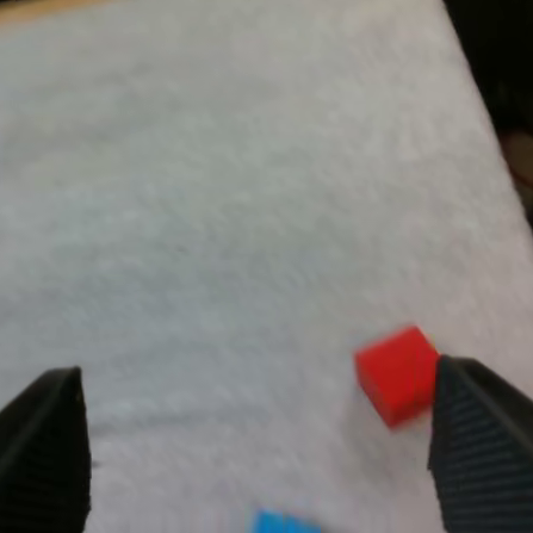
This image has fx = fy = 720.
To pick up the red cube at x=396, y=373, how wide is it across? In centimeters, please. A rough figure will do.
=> about 5 cm
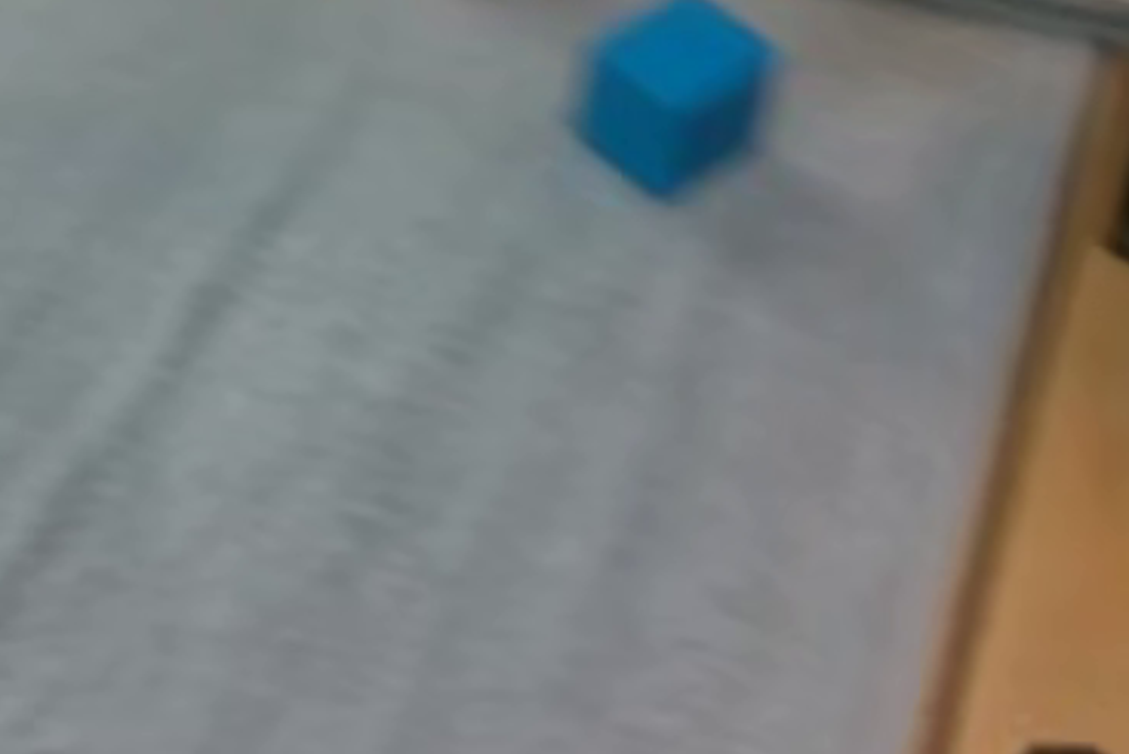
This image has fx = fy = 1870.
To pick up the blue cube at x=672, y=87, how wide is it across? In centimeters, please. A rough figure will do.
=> about 5 cm
